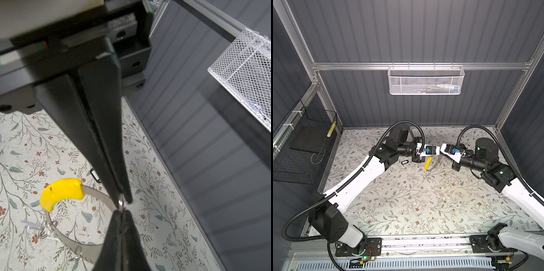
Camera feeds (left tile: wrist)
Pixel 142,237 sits 42.2 centimetres from the camera.
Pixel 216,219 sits 54.7 centimetres from the camera.
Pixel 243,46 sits 37.2 centimetres from the camera.
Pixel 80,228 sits 35.3 centimetres from the camera.
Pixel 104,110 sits 8.0 centimetres from the camera.
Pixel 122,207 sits 9.2 centimetres from the camera.
